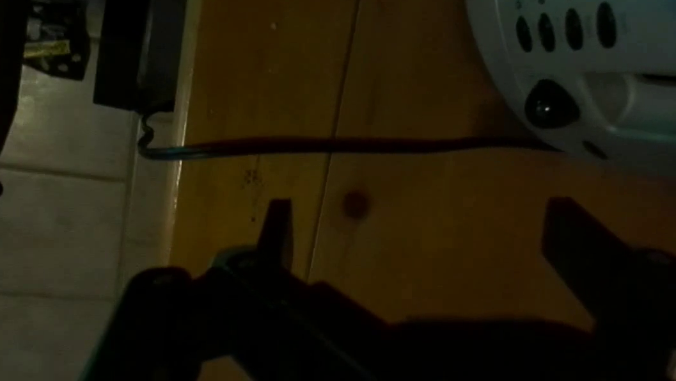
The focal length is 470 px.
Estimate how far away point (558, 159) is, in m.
0.298
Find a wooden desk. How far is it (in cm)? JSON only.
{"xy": [266, 79], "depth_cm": 25.0}
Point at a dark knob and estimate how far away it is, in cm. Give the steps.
Pixel: (552, 105)
Edges: (530, 92), (569, 124)
Size in pixels = √((569 - 530)² + (124 - 92)²) = 50 px
Actual size ≈ 2.3 cm
Distance = focal length · actual size / size in pixels = 470 · 2.3 / 50 = 21.6 cm
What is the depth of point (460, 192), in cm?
28.9
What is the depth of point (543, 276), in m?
0.316
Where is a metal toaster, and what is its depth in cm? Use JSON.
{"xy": [650, 57], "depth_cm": 16.4}
